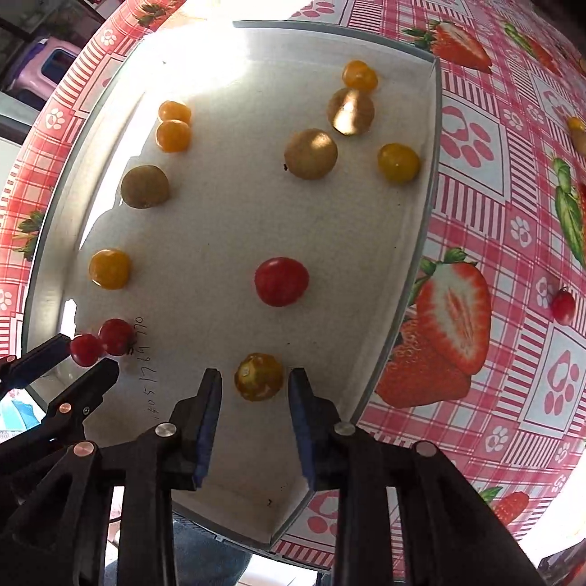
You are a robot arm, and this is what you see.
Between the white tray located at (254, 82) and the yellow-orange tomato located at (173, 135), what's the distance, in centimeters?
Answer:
Around 6.6 cm
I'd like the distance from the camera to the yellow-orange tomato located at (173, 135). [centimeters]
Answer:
Around 13.5 cm
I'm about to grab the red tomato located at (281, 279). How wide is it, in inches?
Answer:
Around 0.9 in
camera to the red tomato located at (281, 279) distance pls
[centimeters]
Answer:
Around 11.8 cm
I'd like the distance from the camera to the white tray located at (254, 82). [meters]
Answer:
Around 0.137 m
